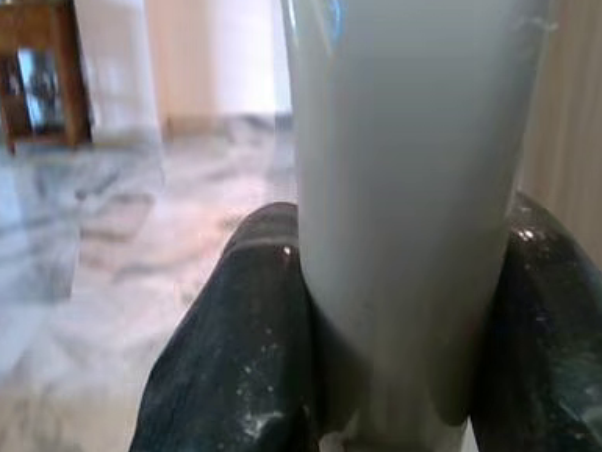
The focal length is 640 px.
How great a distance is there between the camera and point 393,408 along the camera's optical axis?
0.237 ft

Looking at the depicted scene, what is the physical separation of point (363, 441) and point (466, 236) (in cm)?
2.9

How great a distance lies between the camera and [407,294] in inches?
2.51

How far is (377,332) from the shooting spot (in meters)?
0.066

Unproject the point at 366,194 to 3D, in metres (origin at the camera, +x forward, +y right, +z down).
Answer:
(0.060, 0.006, -0.003)

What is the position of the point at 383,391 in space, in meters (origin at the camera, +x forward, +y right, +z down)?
(0.071, 0.009, 0.018)

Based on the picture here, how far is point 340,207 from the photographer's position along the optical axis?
6.1cm

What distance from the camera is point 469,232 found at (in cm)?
6.2

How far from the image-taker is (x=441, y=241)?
0.201 feet

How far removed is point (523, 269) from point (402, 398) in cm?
1.9

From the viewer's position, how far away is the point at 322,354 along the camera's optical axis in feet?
0.231

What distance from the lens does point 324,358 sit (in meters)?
0.071

